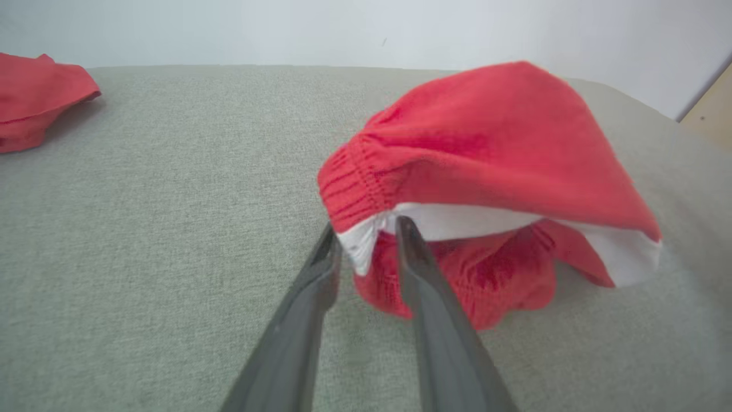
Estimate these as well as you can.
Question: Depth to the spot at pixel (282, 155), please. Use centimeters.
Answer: Looks like 21.7 cm.

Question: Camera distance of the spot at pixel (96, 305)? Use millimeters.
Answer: About 133 mm.

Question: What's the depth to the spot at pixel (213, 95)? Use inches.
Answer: 10.8 in or so.

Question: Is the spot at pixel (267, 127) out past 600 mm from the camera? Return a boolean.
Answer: false

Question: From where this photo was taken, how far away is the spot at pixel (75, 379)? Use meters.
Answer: Estimated at 0.114 m.

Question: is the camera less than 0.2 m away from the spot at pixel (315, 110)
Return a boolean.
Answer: false

